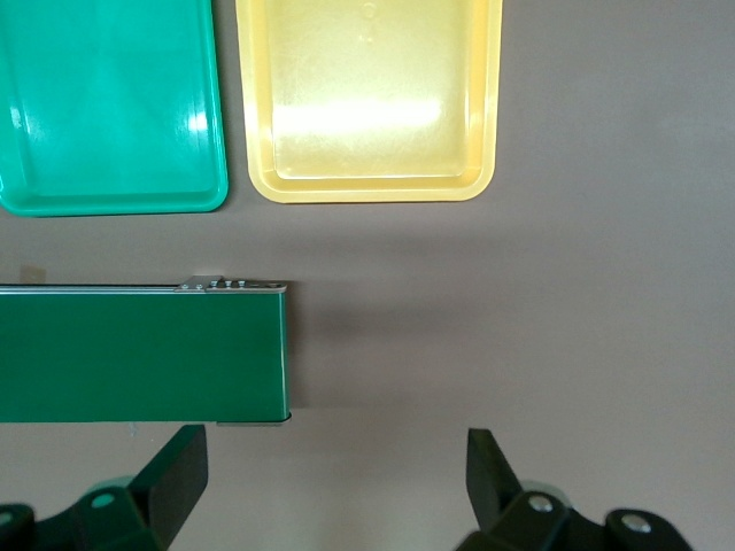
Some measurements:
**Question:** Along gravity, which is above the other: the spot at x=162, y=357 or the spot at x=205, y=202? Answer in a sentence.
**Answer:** The spot at x=162, y=357 is higher.

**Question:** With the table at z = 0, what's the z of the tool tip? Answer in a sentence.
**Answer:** The drop is 369 mm.

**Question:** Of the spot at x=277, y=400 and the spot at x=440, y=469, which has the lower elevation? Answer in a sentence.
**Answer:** It's the spot at x=440, y=469.

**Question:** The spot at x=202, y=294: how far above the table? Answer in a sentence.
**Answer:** Its height is 67 mm.

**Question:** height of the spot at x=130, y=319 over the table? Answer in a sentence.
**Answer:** It's 68 mm up.

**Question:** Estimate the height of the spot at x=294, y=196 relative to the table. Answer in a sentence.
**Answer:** Its height is 25 mm.

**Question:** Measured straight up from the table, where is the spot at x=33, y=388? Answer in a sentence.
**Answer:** Its height is 71 mm.

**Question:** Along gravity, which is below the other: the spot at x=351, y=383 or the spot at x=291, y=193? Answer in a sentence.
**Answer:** The spot at x=351, y=383 is lower.

